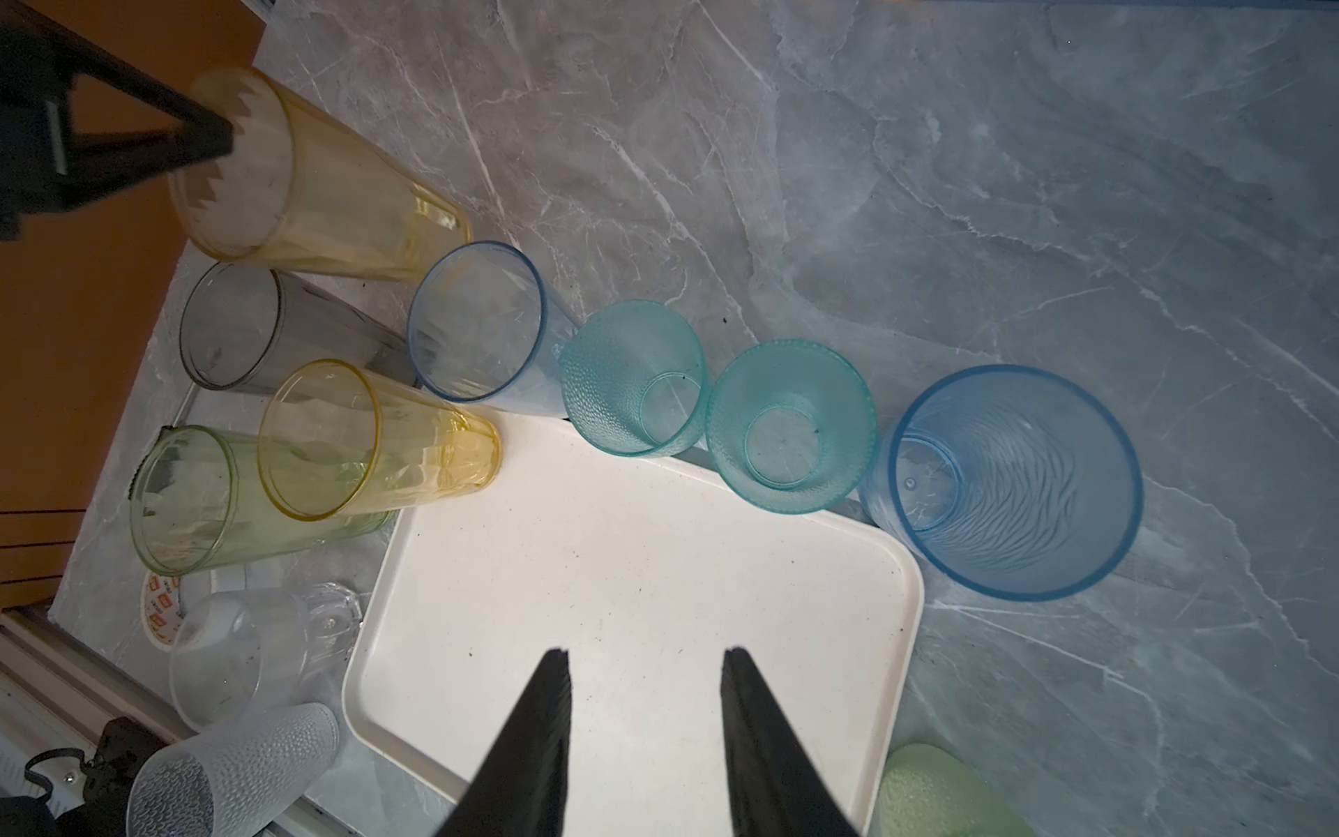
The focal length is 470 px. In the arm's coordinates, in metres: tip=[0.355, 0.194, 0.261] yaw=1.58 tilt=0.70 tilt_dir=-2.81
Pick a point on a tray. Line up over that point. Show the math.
Tray: pixel (602, 556)
Spot straight below the gripper: (740, 549)
Error right in the picture ≈ -0.102 m
Error up in the picture ≈ -0.007 m
Picture right, in the arm's axes = (cos(yaw), sin(yaw)) = (cos(1.58), sin(1.58)) = (-0.009, 1.000)
Picture up, in the arm's axes = (-sin(yaw), cos(yaw)) = (-1.000, -0.009)
Move = error right * picture right + error up * picture up = -0.102 * (-0.009, 1.000) + (-0.007) * (-1.000, -0.009) = (0.008, -0.102) m
New position = tip + move = (0.355, 0.194) + (0.008, -0.102) = (0.363, 0.092) m
Length of the move = sqrt(0.008^2 + (-0.102)^2) = 0.102 m
Lined up already (within 0.02 m)? 0.102 >= 0.02, so no
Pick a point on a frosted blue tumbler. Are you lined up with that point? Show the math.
Frosted blue tumbler: pixel (792, 423)
Spot straight below the gripper: (740, 549)
Error right in the picture ≈ 0.040 m
Error up in the picture ≈ 0.082 m
Picture right, in the arm's axes = (cos(yaw), sin(yaw)) = (cos(1.58), sin(1.58)) = (-0.009, 1.000)
Picture up, in the arm's axes = (-sin(yaw), cos(yaw)) = (-1.000, -0.009)
Move = error right * picture right + error up * picture up = 0.040 * (-0.009, 1.000) + 0.082 * (-1.000, -0.009) = (-0.082, 0.039) m
New position = tip + move = (0.355, 0.194) + (-0.082, 0.039) = (0.273, 0.233) m
Length of the move = sqrt((-0.082)^2 + 0.039^2) = 0.091 m
Lined up (within 0.02 m)? 0.091 >= 0.02, so no
